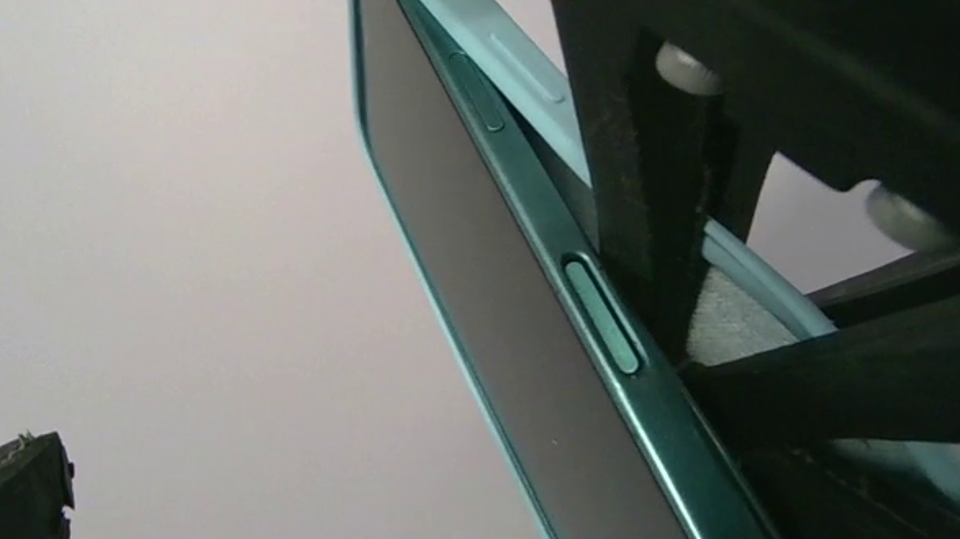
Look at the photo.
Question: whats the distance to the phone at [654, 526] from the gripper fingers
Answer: 3.4cm

